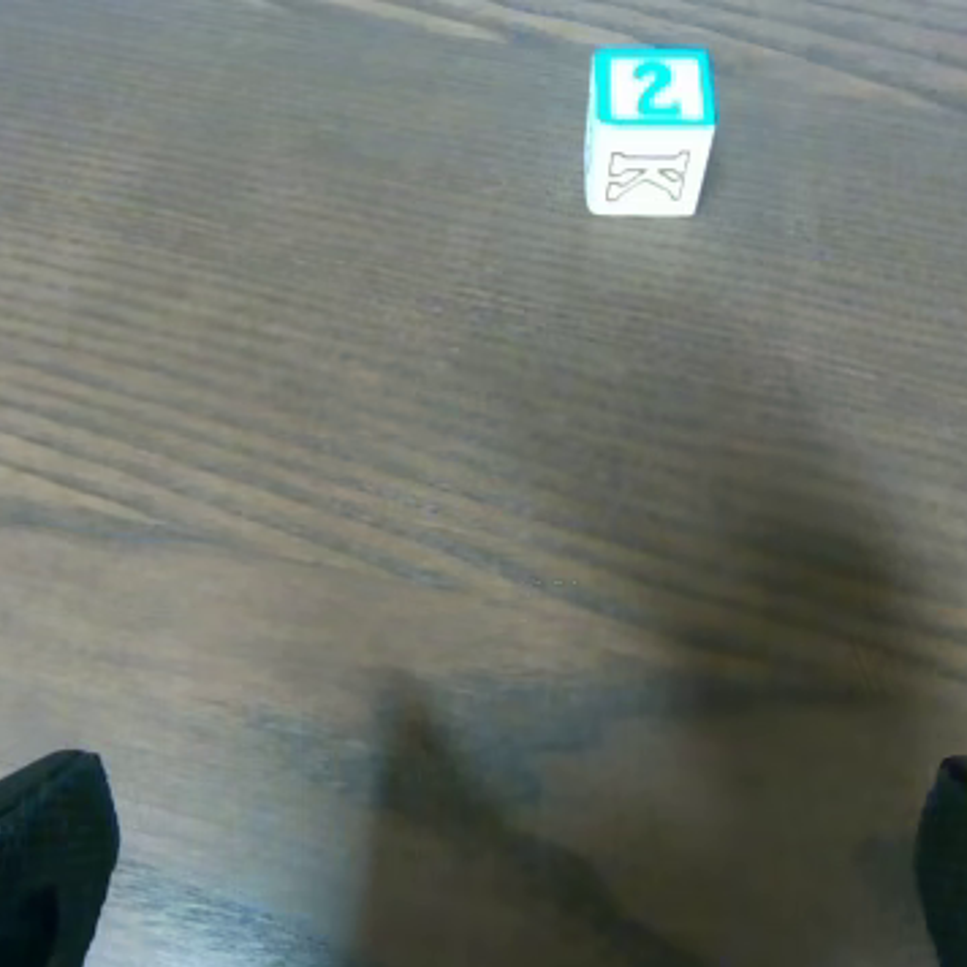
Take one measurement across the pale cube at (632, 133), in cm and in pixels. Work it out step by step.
Real size ~ 3.0 cm
Endpoints: (588, 133), (713, 133)
Size in the image = 713 - 588 = 125 px
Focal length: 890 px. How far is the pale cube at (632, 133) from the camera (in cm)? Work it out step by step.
Depth = focal length * real size / size in the image = 890 * 3.0 / 125 = 21.4 cm
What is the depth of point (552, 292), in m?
0.226
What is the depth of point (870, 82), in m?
0.262
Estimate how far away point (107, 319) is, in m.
0.222
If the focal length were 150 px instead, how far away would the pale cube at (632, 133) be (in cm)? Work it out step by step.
Depth = focal length * real size / size in the image = 150 * 3.0 / 125 = 3.6 cm
